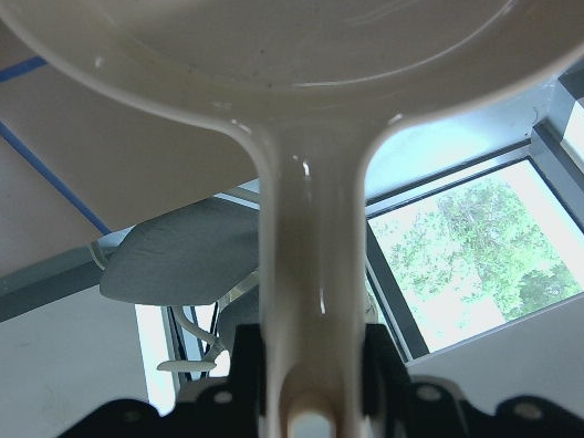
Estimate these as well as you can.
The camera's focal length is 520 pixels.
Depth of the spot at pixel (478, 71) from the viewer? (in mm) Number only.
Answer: 176
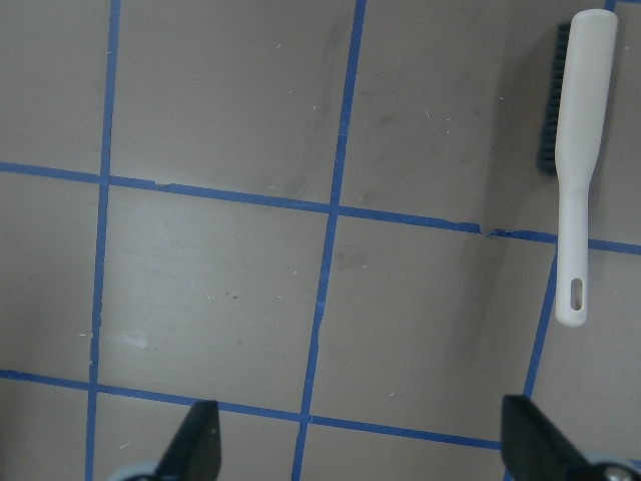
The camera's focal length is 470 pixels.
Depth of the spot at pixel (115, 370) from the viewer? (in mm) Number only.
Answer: 527
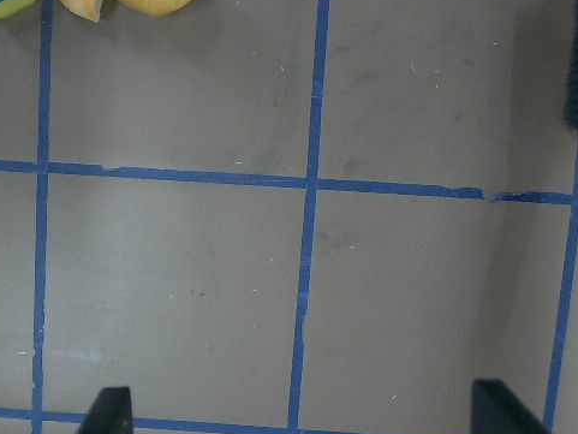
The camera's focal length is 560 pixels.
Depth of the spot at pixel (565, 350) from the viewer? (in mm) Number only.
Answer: 536
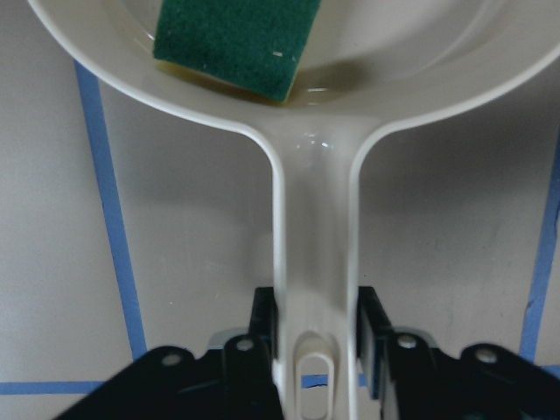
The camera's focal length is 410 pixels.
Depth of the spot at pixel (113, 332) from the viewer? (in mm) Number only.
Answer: 243
